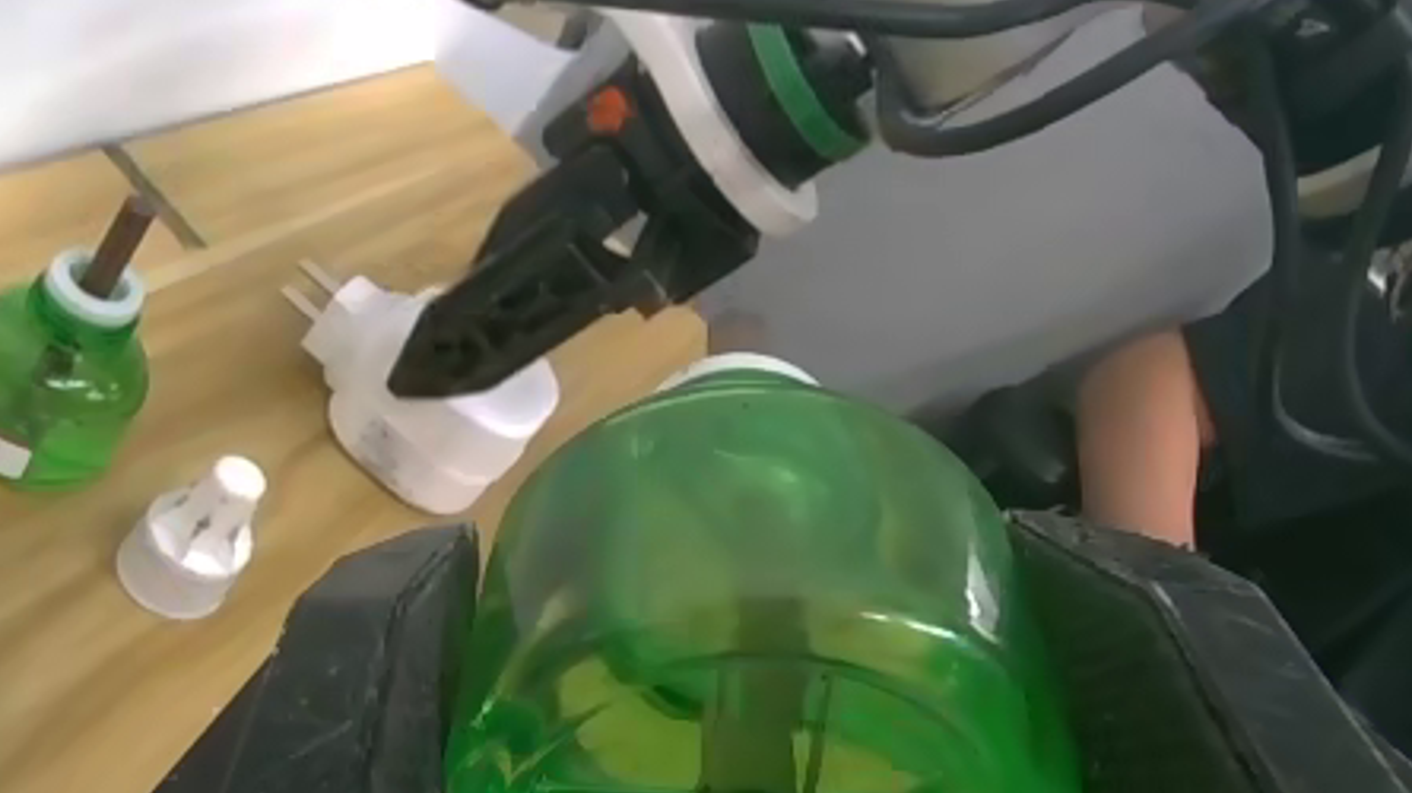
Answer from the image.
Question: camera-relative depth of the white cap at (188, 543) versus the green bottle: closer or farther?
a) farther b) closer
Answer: a

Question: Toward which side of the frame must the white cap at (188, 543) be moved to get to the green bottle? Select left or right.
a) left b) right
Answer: b

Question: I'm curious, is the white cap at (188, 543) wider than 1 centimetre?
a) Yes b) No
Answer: a

